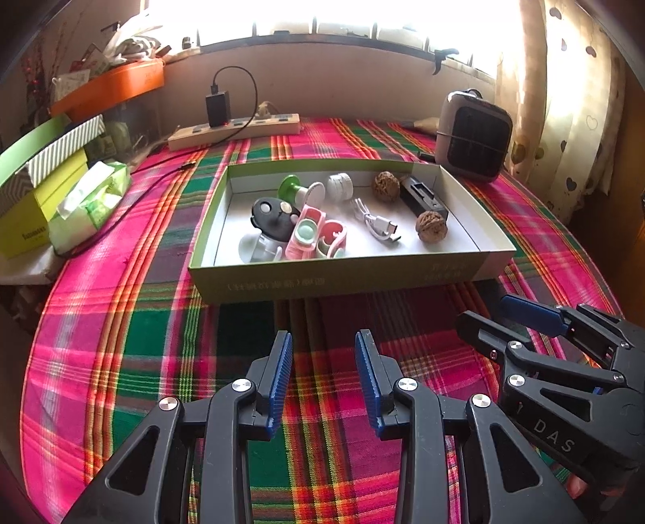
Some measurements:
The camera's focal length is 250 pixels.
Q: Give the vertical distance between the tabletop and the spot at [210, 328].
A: 0.0 cm.
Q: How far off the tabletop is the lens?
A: 13.6 cm.
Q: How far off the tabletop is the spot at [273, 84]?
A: 8.3 cm.
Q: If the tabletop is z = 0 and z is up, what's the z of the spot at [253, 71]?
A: 12.0 cm.
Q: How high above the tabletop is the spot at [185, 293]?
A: 0.0 cm.
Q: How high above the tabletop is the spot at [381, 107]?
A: 3.5 cm.
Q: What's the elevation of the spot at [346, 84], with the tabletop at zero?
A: 8.5 cm.
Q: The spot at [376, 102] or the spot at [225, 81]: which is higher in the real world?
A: The spot at [225, 81].
